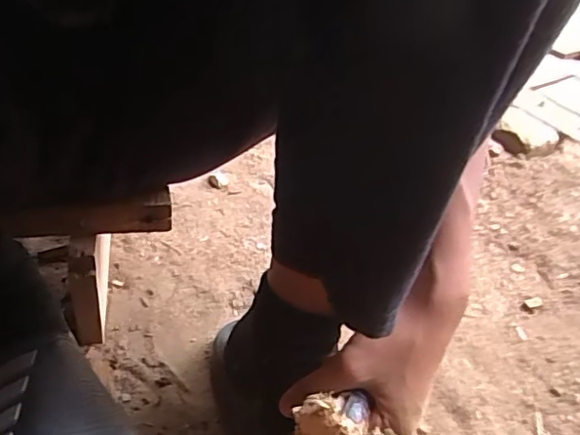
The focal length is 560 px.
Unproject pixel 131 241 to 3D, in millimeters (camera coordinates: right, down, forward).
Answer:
(-190, 28, 638)

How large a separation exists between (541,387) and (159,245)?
1.390ft

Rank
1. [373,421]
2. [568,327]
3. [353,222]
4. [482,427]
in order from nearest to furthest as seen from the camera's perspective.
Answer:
1. [353,222]
2. [373,421]
3. [482,427]
4. [568,327]

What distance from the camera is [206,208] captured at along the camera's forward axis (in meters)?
0.717

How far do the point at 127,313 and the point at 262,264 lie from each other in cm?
17.4

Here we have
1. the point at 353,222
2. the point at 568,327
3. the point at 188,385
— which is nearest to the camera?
the point at 353,222

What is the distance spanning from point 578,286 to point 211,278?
449 millimetres

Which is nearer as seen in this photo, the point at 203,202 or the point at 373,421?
the point at 373,421

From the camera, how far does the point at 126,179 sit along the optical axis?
435 millimetres

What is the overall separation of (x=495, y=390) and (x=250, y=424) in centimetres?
27.9

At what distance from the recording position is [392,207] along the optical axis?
28.8cm

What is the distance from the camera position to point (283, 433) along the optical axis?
1.317ft

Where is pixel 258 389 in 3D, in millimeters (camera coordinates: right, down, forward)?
(-26, 132, 421)

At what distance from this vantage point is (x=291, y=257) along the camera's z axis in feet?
1.168

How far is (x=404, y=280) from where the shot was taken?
0.290m

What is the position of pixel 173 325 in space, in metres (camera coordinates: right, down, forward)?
(-0.118, 0.107, 0.537)

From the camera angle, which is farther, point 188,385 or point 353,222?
point 188,385

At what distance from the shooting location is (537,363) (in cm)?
63.0

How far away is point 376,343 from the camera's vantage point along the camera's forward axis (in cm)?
35.3

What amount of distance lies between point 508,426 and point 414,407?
24.7 cm

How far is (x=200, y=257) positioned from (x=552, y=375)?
37.9cm

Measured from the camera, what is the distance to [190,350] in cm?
51.7

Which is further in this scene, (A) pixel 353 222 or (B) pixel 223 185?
(B) pixel 223 185
